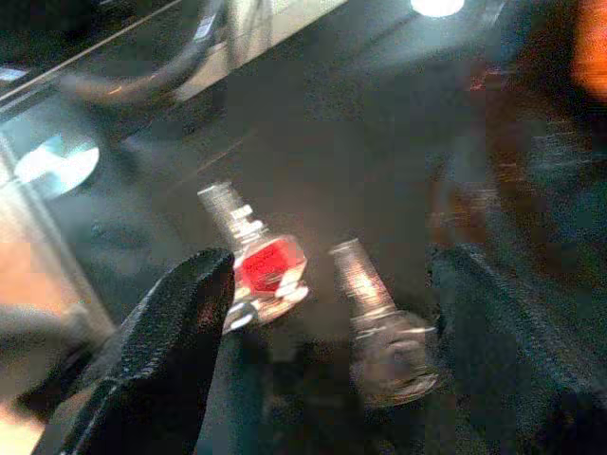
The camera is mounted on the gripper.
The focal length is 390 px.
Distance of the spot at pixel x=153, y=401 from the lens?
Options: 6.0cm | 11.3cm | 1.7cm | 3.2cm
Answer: 6.0cm
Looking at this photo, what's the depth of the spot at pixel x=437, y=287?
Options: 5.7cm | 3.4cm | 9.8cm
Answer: 9.8cm
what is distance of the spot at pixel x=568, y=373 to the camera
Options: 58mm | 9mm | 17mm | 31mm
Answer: 58mm
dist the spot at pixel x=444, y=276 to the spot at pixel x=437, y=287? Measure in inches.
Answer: 0.2in.
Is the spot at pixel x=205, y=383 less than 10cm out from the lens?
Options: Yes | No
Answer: Yes
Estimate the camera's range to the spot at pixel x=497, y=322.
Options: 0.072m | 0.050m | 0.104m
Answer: 0.072m
